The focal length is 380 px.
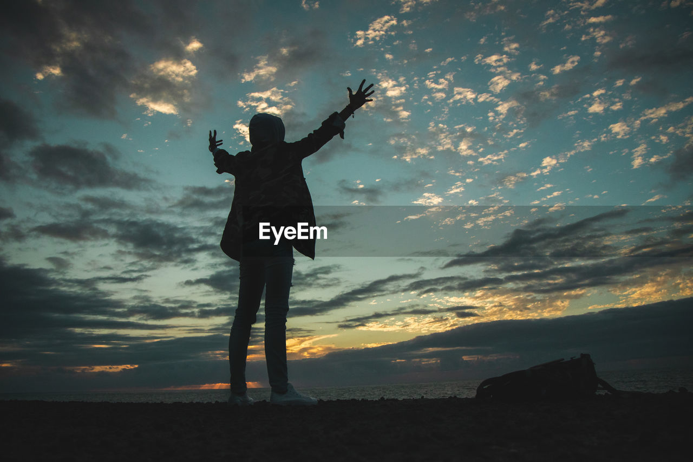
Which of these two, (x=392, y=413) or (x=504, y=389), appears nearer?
(x=392, y=413)

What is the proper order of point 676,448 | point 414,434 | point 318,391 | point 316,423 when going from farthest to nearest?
point 318,391 > point 316,423 > point 414,434 > point 676,448

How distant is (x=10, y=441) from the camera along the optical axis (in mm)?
2340

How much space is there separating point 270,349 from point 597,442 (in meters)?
3.22

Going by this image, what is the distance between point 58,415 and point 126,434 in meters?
1.51

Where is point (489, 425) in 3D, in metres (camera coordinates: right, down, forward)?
(0.94, 1.28, 2.53)

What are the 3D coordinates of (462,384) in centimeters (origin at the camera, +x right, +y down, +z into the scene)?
(2178, 2884, 7194)

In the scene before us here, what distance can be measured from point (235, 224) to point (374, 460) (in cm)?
380

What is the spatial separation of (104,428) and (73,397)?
266ft

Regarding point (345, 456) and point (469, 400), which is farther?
point (469, 400)

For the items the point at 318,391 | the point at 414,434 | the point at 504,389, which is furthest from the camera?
the point at 318,391

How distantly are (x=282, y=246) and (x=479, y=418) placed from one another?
2.86 metres

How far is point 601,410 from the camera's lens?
2.83 m

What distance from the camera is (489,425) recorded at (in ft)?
8.29

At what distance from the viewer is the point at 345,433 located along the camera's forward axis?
2.54m

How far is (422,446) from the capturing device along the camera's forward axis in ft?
7.07

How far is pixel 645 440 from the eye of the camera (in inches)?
77.8

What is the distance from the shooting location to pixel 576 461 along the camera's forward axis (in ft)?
5.79

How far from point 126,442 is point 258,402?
2.37m

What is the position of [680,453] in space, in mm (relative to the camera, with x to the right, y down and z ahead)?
(1537, 1024, 1766)

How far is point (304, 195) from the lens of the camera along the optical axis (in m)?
4.97

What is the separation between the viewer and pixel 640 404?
293 cm

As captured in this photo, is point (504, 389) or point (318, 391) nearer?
point (504, 389)
